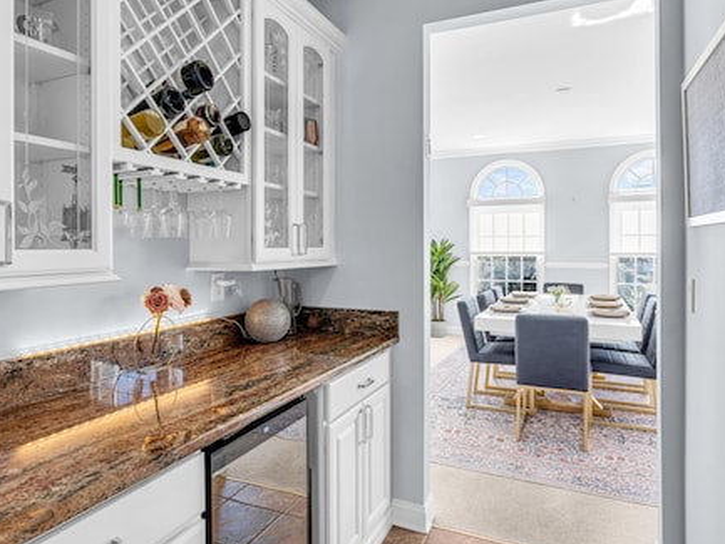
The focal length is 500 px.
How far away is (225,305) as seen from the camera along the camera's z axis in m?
2.26

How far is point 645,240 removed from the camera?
6.41 meters

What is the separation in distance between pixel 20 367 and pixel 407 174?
163cm

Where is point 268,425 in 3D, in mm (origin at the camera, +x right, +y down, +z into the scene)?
(-269, 439, 1445)

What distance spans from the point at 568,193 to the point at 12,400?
6671mm

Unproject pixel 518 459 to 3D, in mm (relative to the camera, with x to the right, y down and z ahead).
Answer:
(940, 1127, 3066)

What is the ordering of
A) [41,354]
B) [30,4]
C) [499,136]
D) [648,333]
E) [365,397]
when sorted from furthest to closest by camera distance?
1. [499,136]
2. [648,333]
3. [365,397]
4. [41,354]
5. [30,4]

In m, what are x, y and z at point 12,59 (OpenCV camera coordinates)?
(-0.77, -0.47, 1.06)

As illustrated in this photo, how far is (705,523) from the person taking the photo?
64.0 inches

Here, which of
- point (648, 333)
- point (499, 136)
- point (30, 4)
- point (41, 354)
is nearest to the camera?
point (30, 4)

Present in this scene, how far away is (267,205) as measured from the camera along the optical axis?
6.56 ft

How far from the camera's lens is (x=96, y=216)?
128 cm

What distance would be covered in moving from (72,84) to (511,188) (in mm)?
6513

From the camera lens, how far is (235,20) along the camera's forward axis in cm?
179

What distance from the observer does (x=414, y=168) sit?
2275 mm

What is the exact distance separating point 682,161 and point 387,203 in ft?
3.87

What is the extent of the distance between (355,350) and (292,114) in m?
1.02

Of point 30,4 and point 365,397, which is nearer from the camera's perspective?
point 30,4

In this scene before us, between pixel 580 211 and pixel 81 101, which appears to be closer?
pixel 81 101

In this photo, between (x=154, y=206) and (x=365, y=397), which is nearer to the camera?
(x=154, y=206)

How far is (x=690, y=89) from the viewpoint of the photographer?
1623mm

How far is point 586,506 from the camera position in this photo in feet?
8.38

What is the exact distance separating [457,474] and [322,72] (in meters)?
2.29
